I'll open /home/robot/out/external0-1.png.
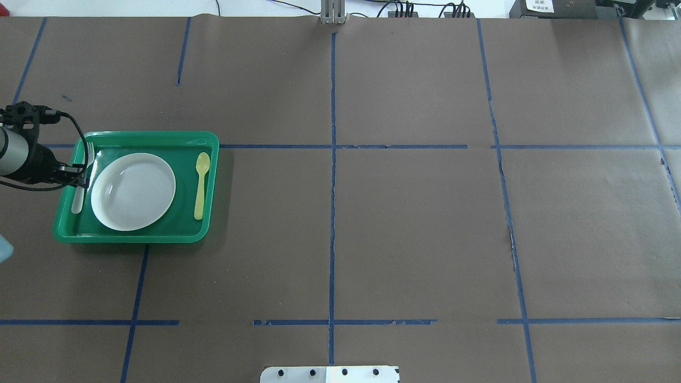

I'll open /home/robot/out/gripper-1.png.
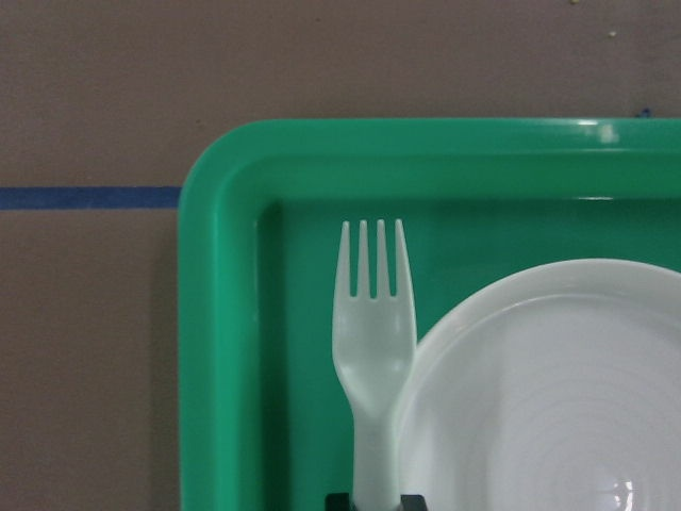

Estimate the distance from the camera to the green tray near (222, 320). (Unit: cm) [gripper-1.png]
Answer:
about 18.1cm
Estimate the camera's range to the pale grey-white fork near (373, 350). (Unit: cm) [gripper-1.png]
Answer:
about 15.9cm
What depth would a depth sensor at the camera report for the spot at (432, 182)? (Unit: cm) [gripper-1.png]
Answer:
about 20.2cm
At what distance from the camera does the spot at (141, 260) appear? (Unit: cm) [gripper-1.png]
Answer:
about 21.0cm
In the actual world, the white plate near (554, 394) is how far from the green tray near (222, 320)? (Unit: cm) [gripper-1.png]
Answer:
about 13.5cm
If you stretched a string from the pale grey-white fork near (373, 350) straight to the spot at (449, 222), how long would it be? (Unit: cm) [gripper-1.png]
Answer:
about 7.8cm
